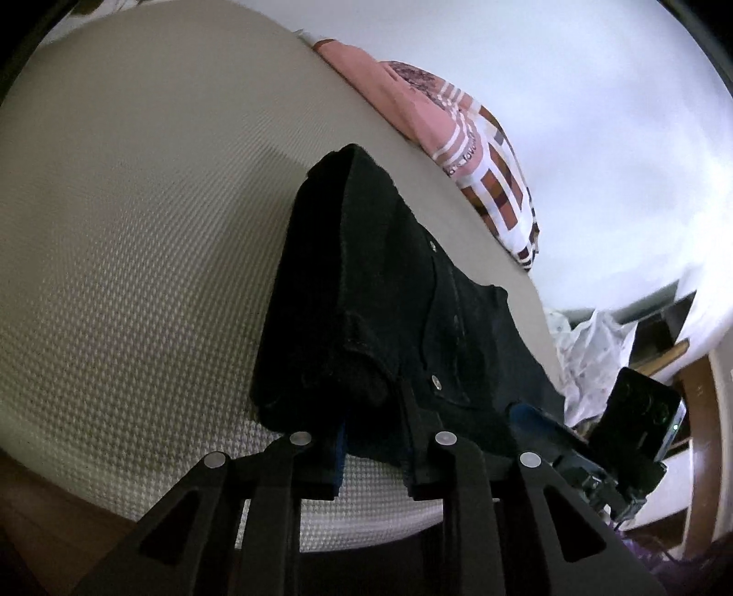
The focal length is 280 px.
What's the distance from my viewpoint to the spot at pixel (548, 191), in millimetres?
In camera coordinates, the spot at pixel (548, 191) has a depth of 644 millimetres.
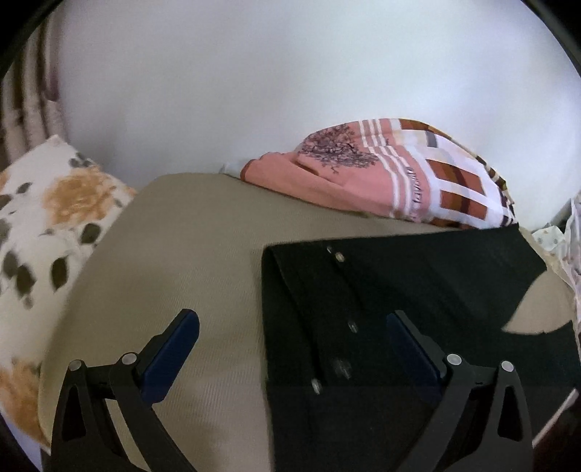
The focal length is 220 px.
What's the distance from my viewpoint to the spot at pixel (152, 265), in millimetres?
In camera coordinates, the spot at pixel (152, 265) has a depth of 271 millimetres.
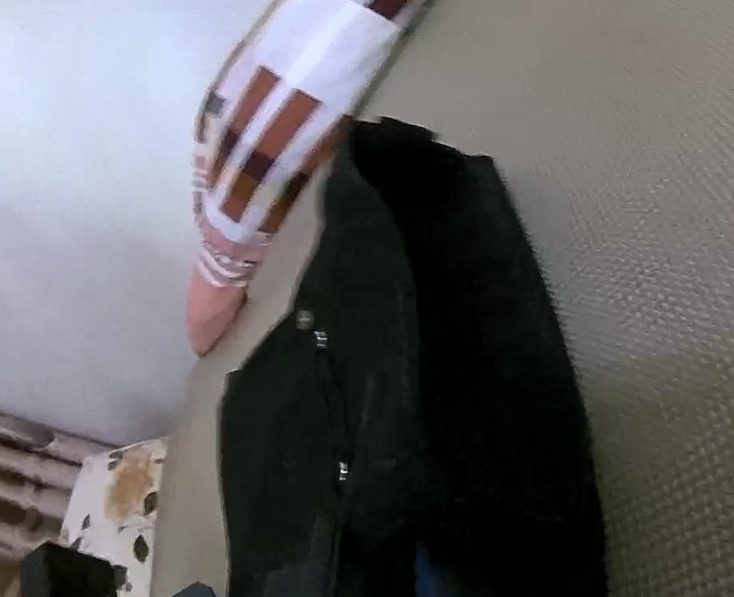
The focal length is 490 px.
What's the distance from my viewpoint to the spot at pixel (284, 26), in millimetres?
In camera coordinates, the spot at pixel (284, 26) has a depth of 484 millimetres.
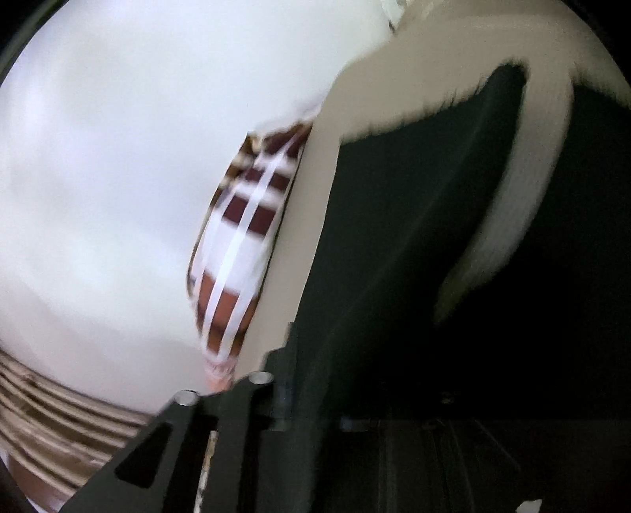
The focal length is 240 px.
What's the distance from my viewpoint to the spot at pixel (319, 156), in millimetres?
In camera coordinates, the spot at pixel (319, 156) has a depth of 326 millimetres.
